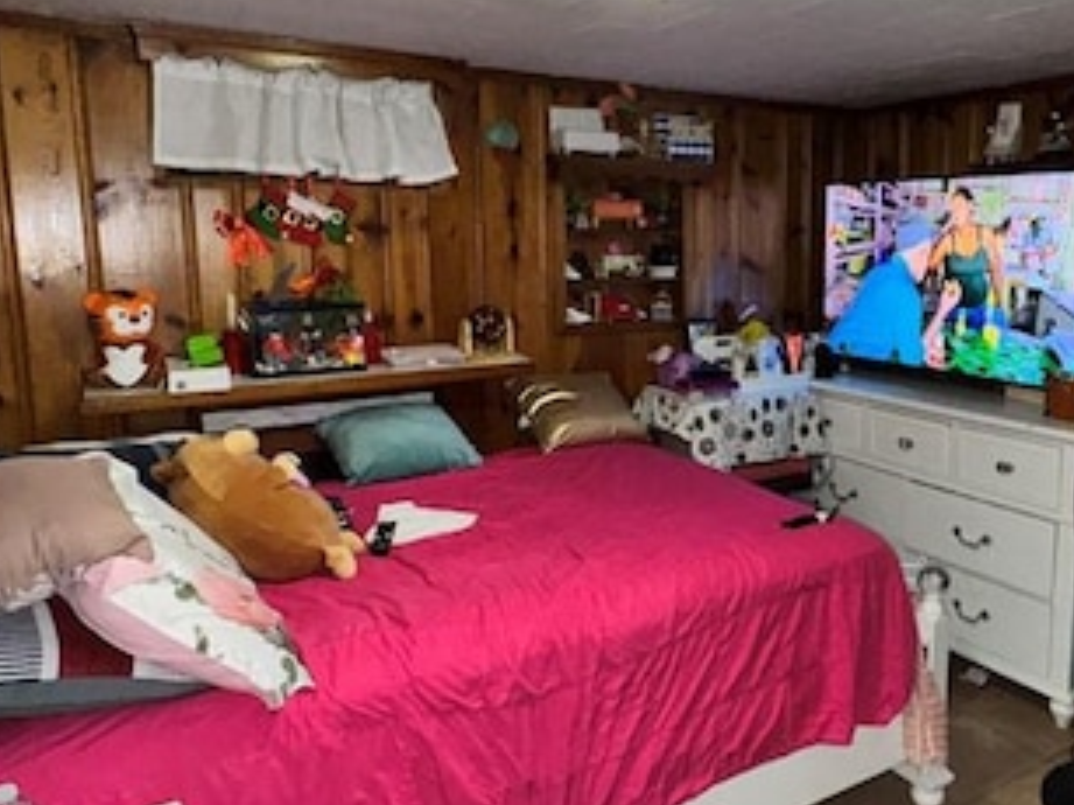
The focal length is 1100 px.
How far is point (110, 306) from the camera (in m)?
2.73
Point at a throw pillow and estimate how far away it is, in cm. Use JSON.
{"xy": [26, 670], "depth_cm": 162.1}
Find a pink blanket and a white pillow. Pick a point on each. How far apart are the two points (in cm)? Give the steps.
Pink blanket: at (488, 698), depth ≈ 183.3 cm
White pillow: at (187, 603), depth ≈ 168.3 cm
Difference across the image ≈ 47.1 cm
Depth difference = 183.3 - 168.3 = 15.0 cm
Distance = √(difference across the image² + depth difference²) = √(47.1² + 15.0²) = 49.4 cm
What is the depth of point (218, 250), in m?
2.98
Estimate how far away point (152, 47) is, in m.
2.79
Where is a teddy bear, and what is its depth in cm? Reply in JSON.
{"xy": [260, 509], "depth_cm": 214.6}
